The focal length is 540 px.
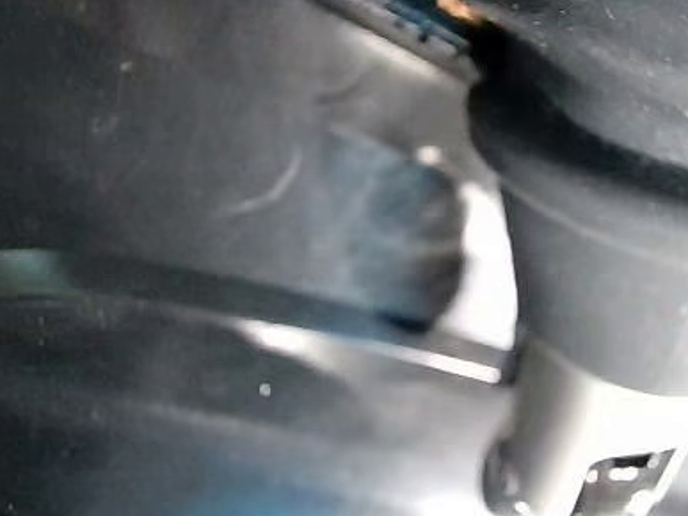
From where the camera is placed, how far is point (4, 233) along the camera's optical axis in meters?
0.12

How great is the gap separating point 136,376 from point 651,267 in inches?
4.43

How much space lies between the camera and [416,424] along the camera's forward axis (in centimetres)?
13.8

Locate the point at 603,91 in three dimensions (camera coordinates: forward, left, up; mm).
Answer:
(63, -32, 21)

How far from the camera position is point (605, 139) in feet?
0.21

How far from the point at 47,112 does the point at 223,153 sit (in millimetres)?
32

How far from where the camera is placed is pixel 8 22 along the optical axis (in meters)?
0.11

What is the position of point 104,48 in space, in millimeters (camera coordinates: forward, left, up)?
(109, 44, 39)

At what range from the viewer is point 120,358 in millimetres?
131

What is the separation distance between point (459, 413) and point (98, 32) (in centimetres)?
11.5

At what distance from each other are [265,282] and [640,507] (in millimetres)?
98

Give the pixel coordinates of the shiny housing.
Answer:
(205, 495)

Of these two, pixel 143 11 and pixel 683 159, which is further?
pixel 143 11

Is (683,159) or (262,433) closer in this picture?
(683,159)

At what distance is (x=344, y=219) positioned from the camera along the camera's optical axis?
146mm

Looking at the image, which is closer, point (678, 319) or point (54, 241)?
point (678, 319)

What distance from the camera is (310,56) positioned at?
0.11 metres

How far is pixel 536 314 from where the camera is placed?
8.8 cm
